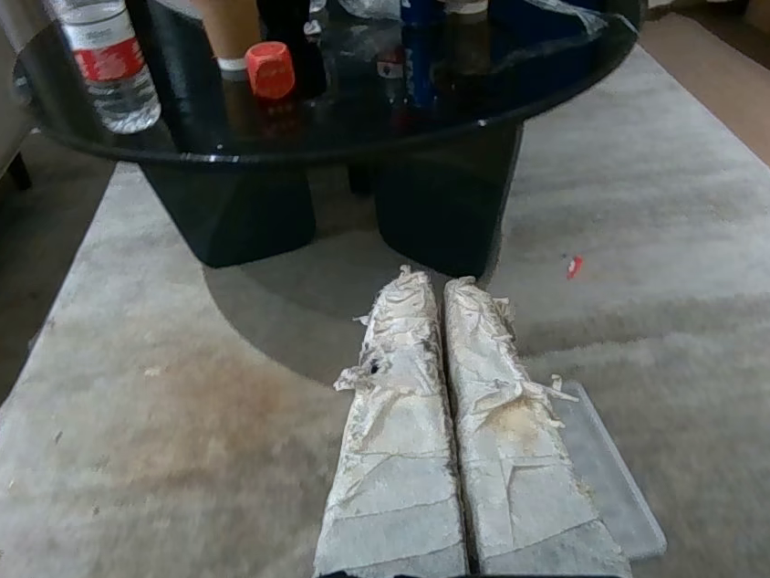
Operator: Could a parallel gripper set to 7 centimetres close around the red die at column 269, row 69?
Robot: Yes
Operator: What is the depth value of the red die at column 269, row 69? (in centimetres) Reply in plain English.
Robot: The camera is 67.9 centimetres from the red die at column 269, row 69.
